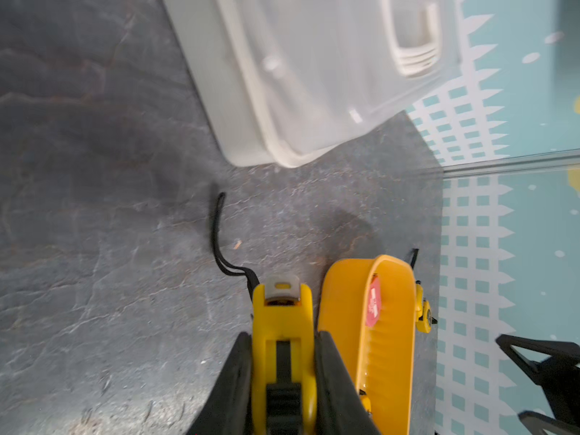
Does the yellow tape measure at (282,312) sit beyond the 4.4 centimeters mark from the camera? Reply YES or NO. YES
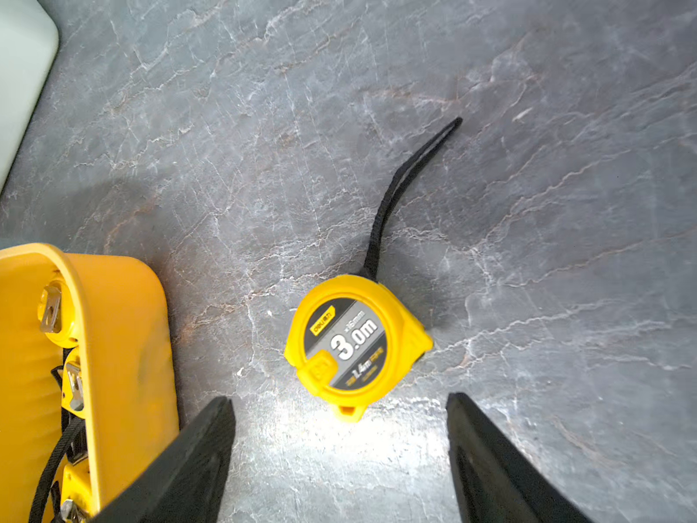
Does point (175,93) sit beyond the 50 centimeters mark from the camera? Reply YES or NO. NO
